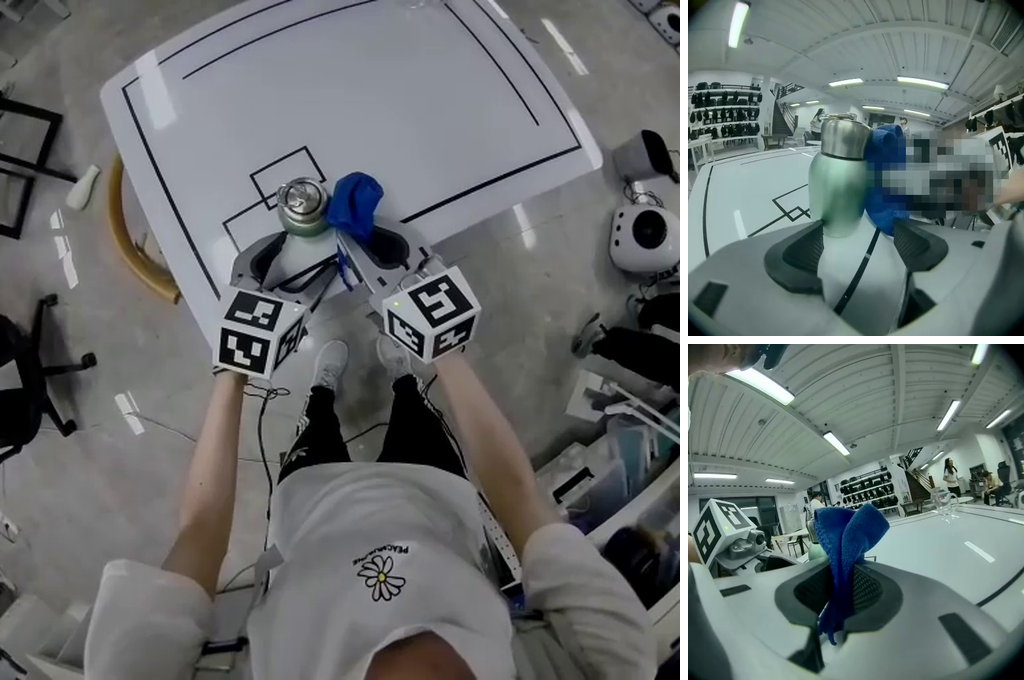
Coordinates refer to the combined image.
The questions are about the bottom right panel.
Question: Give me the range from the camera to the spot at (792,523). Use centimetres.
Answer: Looks like 429.4 cm.

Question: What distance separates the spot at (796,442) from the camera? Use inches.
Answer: The depth is 72.0 in.

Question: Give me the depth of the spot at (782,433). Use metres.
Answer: 1.386 m from the camera.

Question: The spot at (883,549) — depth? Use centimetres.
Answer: 25.9 cm.

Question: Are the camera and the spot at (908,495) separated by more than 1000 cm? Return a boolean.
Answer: False

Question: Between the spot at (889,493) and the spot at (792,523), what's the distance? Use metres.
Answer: Around 4.562 m.

